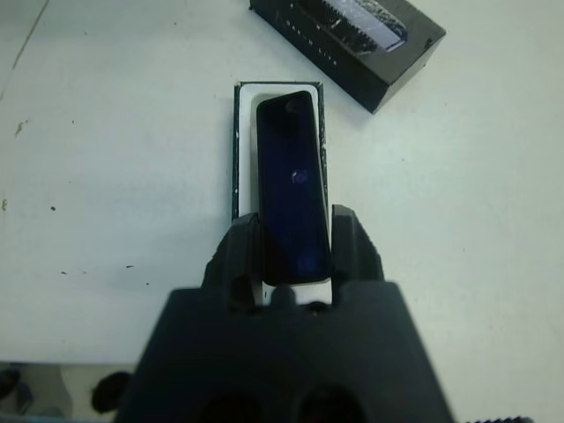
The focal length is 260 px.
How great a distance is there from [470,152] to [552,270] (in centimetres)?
8.7

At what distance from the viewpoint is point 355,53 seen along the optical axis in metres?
0.146

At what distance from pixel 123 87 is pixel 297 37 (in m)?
0.114

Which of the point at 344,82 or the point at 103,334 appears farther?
the point at 344,82

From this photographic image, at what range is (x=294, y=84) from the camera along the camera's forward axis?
145mm

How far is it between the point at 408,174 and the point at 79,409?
8.91 inches

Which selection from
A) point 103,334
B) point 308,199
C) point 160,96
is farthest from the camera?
point 160,96

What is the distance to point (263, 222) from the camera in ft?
0.368

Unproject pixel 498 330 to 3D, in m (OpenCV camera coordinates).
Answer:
(0.119, 0.060, 0.149)

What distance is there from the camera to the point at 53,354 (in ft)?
0.450

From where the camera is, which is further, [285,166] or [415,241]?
[415,241]

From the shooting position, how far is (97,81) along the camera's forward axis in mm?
164

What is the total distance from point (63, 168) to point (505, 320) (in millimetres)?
275

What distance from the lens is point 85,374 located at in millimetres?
136

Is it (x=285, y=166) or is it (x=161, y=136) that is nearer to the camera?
(x=285, y=166)

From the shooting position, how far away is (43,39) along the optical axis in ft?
0.551

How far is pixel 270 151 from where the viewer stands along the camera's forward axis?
0.118 metres

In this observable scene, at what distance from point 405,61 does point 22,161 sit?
234mm

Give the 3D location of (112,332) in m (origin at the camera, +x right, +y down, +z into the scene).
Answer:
(-0.096, 0.057, 0.140)

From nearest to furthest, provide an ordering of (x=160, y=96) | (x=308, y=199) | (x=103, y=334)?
(x=308, y=199)
(x=103, y=334)
(x=160, y=96)

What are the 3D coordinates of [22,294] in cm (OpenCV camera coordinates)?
(-15.0, 3.8, 14.2)

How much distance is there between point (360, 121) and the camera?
167 millimetres

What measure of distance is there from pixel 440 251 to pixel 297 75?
0.142 m
